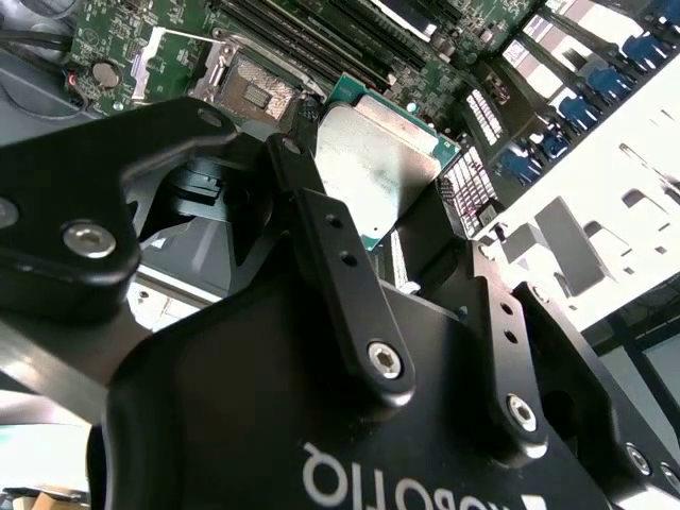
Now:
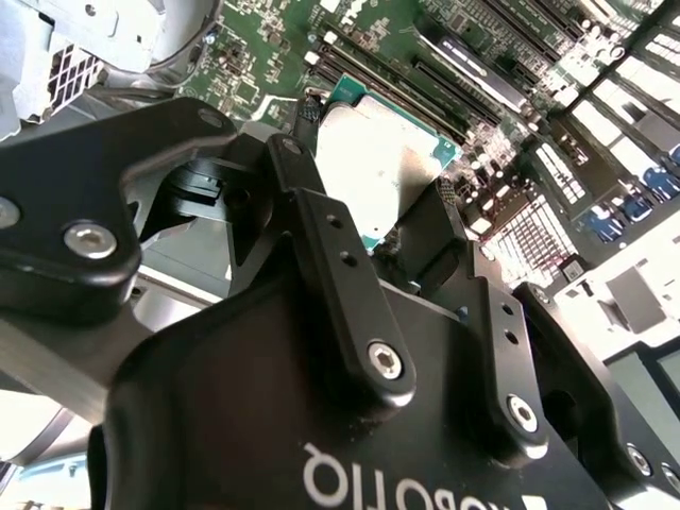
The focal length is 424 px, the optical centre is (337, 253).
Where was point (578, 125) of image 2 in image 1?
[506, 67]
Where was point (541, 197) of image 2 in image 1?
[472, 148]
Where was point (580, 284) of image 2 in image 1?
[493, 229]
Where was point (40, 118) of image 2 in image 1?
out of view
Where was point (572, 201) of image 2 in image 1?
[491, 142]
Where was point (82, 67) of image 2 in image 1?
out of view
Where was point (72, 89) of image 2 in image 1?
out of view
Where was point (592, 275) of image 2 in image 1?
[504, 218]
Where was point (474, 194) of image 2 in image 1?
hidden
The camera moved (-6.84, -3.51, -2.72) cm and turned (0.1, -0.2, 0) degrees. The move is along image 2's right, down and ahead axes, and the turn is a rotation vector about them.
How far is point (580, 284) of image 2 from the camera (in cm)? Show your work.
Same point in image 1: (493, 229)
Lens distortion: small
Without the rotation = (493, 229) rotated by (-0.1, 0.2, 0) degrees = (495, 230)
Disparity in x = 495 − 580 = -85 px
Pixels from centre = 495 − 337 = 158 px
Depth = (focal length × move right − pixels from centre × move ahead) ÷ disparity = (424 × (-6.84) − 158 × (-2.72)) ÷ (-85) = (-2900.16 − (-429.76)) ÷ (-85) = -2470.4 ÷ (-85) = 29.1 cm
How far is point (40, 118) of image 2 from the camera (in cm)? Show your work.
Same point in image 1: out of view, so can't triangulate
Depth ≈ 29.6 cm
